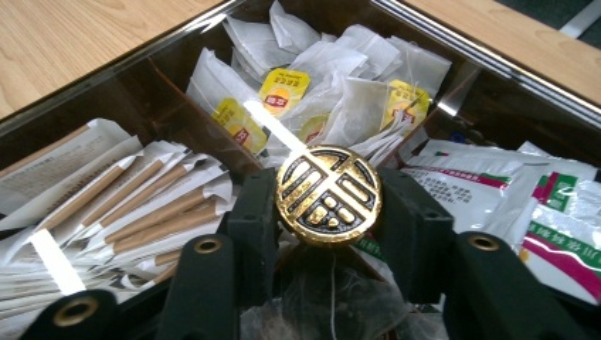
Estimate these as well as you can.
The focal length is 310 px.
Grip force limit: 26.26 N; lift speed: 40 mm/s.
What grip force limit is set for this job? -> 26.26 N
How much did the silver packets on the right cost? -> I can't tell the price of the silver packets from the photo.
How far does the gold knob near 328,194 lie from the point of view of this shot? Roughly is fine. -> 80 millimetres.
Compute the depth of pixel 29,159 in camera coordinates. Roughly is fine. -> 133 millimetres.
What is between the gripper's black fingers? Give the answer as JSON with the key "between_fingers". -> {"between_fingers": "round gold and black knob"}
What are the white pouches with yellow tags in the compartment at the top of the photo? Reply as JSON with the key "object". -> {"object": "tea bags"}
